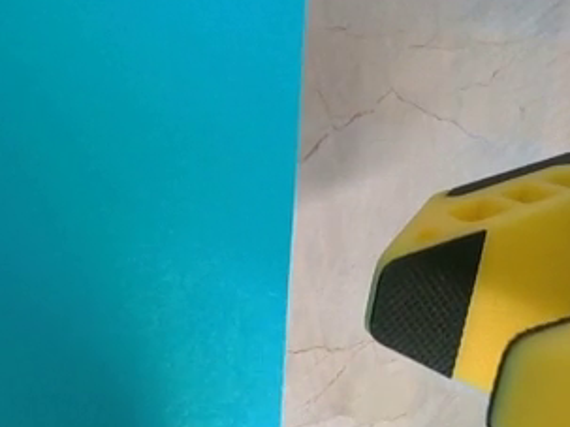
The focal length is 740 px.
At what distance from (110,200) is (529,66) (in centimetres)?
29.6

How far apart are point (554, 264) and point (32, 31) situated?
0.108 m

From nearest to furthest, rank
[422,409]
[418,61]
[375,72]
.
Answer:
[375,72] < [418,61] < [422,409]

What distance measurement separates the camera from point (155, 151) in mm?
96

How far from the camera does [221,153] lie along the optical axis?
0.104 metres

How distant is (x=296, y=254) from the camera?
206 mm

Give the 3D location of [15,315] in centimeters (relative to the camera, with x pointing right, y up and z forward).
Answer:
(-3.3, -1.3, 8.8)

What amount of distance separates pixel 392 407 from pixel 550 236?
0.164 metres

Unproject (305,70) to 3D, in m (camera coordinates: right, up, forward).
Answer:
(0.005, 0.036, 0.191)

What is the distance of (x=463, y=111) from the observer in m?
0.293

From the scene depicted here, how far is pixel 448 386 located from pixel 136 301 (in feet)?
0.913

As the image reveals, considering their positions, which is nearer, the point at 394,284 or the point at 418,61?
the point at 394,284

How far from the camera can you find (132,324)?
0.323ft

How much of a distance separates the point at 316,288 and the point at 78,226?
0.135 metres

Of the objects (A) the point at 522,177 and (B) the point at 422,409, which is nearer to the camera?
(A) the point at 522,177

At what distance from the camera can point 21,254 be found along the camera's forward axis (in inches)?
3.43

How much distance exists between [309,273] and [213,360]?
0.108 m

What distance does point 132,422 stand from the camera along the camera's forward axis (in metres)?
0.100

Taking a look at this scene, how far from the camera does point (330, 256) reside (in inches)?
8.79

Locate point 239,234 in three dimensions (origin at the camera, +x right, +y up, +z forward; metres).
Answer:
(-0.007, -0.003, 0.109)

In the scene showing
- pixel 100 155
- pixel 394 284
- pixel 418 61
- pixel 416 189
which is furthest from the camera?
pixel 416 189

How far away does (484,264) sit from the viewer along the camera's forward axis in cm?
14.2

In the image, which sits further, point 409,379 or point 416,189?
point 409,379
